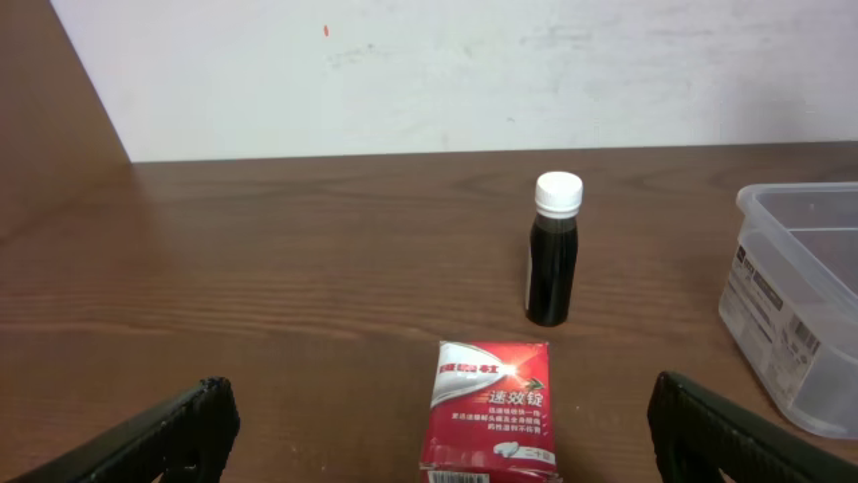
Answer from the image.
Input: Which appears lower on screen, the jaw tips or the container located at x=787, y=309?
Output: The jaw tips are lower in the 2D image.
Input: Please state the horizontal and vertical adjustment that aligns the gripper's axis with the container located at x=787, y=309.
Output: The in-plane displacement from the gripper axis to the container located at x=787, y=309 amounts to 7.6 in to the right and 2.5 in down.
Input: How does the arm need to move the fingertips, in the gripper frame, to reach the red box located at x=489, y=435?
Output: 1.1 in to the right, 3.7 in down and 2.7 in forward to get there.
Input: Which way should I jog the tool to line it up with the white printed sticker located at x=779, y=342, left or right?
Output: Right!
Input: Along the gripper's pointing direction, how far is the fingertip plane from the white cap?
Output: Looks like 7.5 in.
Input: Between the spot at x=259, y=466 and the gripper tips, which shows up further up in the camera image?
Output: In the camera image, the gripper tips appear further up.
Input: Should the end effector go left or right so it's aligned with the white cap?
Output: I'm going with right.
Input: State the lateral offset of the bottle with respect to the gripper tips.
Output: 3.2 in to the right.
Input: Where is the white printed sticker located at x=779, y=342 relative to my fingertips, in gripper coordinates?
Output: In the end effector's own frame, reaching the white printed sticker located at x=779, y=342 takes a move of 7.7 in to the right, 3.3 in down and 4.8 in forward.
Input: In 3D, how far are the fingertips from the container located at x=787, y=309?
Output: The gap is 9.4 in.
